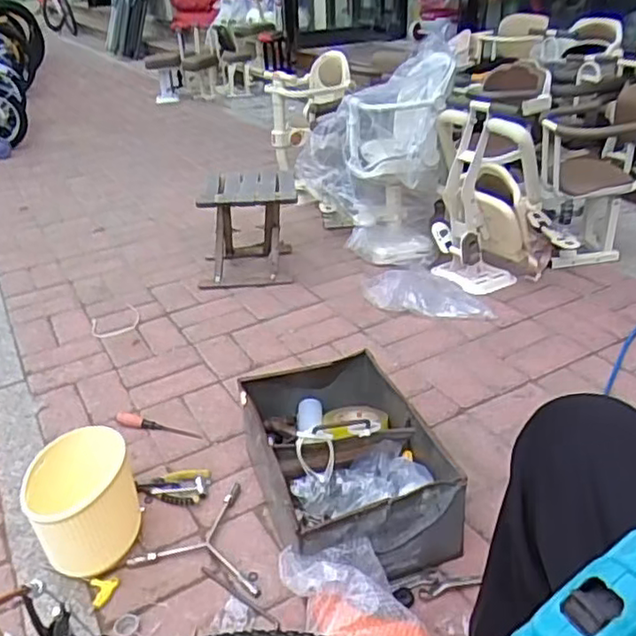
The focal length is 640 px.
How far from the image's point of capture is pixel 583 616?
0.250 meters

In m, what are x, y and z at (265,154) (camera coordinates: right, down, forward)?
(-0.237, -0.736, 2.885)

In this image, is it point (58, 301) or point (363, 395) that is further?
point (58, 301)

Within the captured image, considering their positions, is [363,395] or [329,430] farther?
[363,395]

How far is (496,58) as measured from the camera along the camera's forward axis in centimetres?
182.4

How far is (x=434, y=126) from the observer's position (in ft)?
5.452

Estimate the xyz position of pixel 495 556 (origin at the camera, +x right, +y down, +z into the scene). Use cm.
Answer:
(18.5, 24.9, 66.7)

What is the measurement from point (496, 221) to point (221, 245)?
2.600 ft

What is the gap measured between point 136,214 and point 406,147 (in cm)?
110.4

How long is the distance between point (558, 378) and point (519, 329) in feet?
0.630

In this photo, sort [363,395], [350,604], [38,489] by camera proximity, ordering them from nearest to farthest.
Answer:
[350,604] → [38,489] → [363,395]

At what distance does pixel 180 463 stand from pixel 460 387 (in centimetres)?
61.5

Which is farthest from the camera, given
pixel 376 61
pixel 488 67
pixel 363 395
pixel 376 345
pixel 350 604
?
pixel 376 61

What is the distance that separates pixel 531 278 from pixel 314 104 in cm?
98.5

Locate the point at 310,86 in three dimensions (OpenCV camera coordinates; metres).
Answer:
(-0.026, -0.795, 2.197)

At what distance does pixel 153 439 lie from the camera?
1316 millimetres

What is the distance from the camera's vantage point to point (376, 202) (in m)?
1.877

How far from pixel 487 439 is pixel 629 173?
3.389 feet

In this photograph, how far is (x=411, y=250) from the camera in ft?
6.226

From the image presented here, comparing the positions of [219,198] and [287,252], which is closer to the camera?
[219,198]

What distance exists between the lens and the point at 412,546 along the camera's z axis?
0.974 meters

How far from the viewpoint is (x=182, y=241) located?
7.001 feet

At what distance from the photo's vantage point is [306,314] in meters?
1.704
